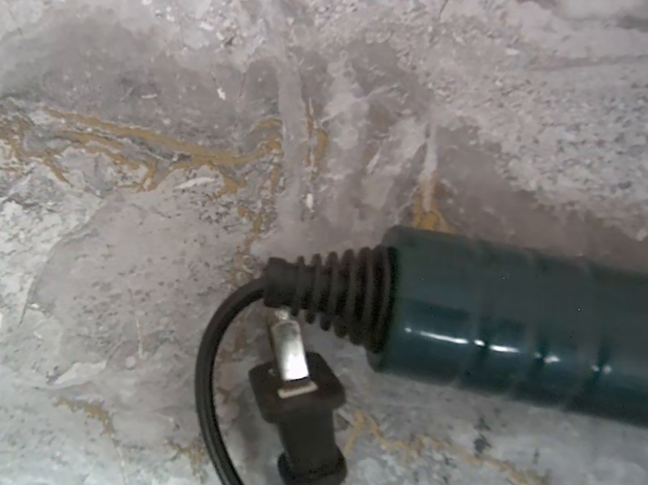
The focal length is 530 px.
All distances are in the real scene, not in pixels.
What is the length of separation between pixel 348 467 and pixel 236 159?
8.0 cm

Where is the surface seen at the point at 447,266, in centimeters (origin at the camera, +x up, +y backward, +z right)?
(-0.5, -12.4, 2.5)

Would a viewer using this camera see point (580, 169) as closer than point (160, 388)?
No

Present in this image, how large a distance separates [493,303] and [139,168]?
0.308 feet

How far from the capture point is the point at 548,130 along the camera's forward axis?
164 mm

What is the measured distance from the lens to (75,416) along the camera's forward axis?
0.13 m

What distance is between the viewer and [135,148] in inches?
5.52

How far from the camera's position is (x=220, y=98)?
145 millimetres

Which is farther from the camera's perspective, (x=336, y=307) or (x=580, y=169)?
(x=580, y=169)

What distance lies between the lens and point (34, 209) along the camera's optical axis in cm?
13.4

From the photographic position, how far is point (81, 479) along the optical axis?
0.13 meters

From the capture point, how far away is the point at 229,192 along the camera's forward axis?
145mm

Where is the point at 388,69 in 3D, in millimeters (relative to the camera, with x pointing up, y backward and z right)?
(46, -155, 17)

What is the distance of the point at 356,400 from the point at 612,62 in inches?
4.51

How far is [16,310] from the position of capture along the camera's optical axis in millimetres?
132

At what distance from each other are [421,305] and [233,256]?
52mm

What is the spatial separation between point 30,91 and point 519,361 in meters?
0.14

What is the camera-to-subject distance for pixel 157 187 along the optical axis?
141mm

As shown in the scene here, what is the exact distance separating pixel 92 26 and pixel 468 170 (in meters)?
0.11

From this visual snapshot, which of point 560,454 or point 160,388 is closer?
point 160,388

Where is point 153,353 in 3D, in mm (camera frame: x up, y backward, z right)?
(-29, -139, -47)
